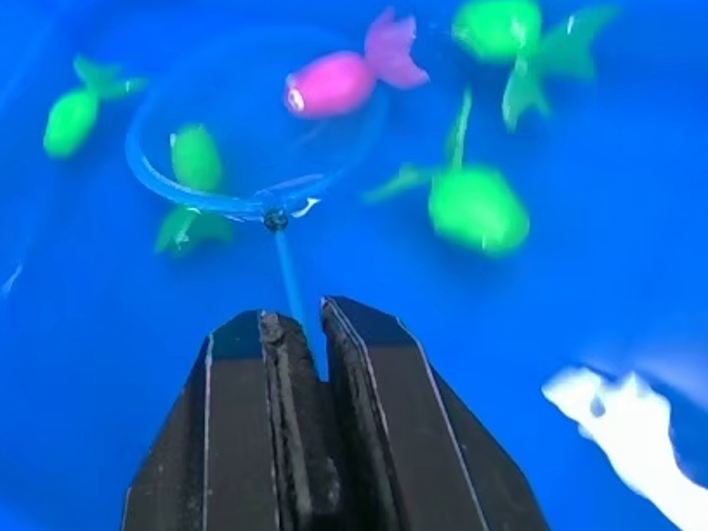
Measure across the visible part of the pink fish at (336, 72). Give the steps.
Physical size ≈ 3.6 cm
Edges: (285, 92), (410, 44)
Size in pixels = √((410 - 285)² + (92 - 44)²) = 134 px
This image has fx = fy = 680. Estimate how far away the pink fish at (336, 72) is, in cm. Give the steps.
Distance from the camera = focal length · physical size / size in pixels = 680 · 3.6 / 134 = 18.3 cm
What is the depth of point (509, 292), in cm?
15.2
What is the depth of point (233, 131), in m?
0.193
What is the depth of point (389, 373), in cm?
7.0
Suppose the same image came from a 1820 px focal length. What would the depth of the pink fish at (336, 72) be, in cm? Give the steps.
Distance from the camera = focal length · physical size / size in pixels = 1820 · 3.6 / 134 = 48.9 cm
